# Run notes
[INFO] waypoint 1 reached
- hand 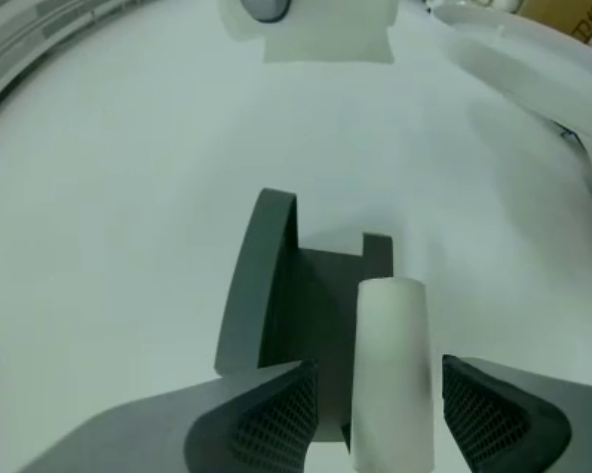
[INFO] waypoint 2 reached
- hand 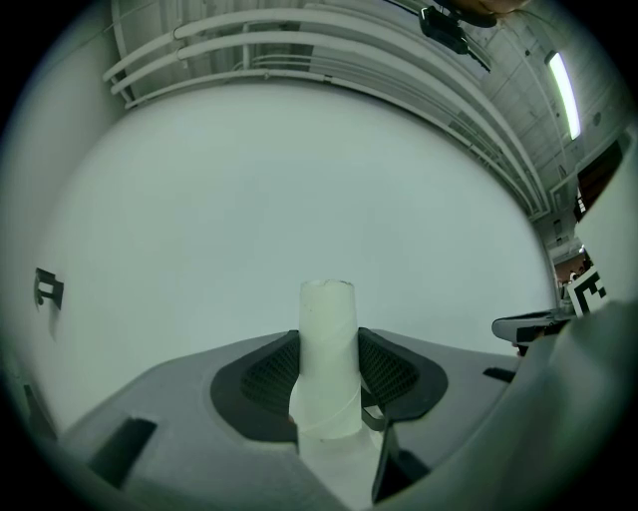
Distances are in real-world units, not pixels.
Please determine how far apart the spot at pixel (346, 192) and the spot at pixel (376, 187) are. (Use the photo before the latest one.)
1.5 inches
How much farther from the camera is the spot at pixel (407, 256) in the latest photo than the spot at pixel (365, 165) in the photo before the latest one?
2.0 inches
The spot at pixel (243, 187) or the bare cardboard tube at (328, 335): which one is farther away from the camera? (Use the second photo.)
The spot at pixel (243, 187)
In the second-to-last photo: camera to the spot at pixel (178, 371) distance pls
7.0 inches
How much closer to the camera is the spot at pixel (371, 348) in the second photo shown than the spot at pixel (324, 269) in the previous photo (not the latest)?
5.3 inches
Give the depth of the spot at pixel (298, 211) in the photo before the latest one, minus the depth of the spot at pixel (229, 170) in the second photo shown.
-3.2 inches
